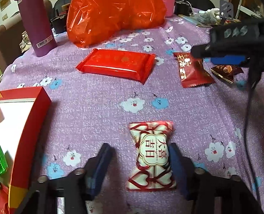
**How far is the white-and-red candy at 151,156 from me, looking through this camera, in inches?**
around 4.4in

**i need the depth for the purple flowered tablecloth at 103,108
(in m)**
around 0.154m

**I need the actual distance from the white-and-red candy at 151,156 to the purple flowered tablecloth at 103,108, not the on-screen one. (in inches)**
around 3.1in

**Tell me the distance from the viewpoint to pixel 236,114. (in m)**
around 0.139m

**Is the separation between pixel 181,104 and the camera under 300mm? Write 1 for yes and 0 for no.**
1

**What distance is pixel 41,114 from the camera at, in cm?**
around 13.8cm

